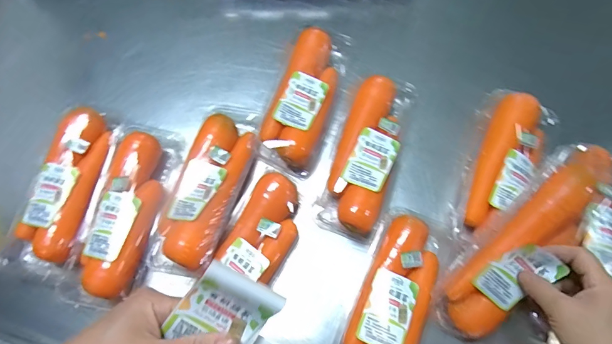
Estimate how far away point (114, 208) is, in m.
0.46
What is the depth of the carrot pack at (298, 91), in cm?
53.6
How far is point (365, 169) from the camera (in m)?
0.47
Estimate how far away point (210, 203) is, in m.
0.45
